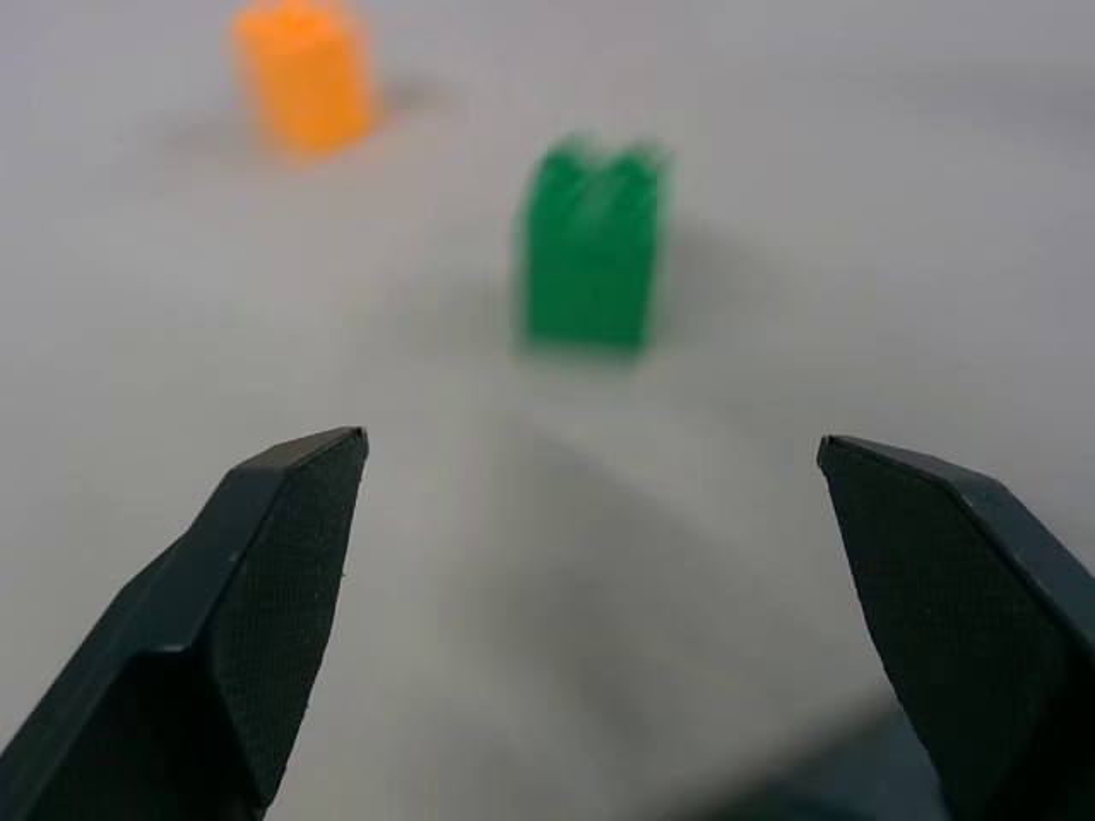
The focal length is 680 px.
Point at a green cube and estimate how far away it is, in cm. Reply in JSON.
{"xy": [591, 218], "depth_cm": 15.5}
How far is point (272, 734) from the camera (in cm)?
6.7
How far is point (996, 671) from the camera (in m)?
0.064
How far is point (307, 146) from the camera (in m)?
0.239
